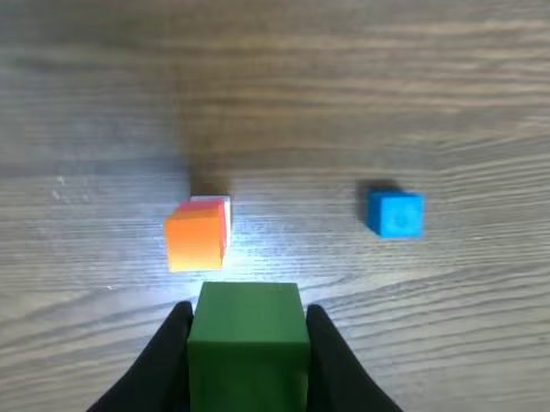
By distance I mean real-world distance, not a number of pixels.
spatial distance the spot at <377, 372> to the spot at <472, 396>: 77 mm
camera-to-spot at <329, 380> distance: 70 mm
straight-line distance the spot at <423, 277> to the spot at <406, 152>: 90 mm
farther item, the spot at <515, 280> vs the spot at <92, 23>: The spot at <515, 280>
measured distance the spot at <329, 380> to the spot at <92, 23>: 256 mm
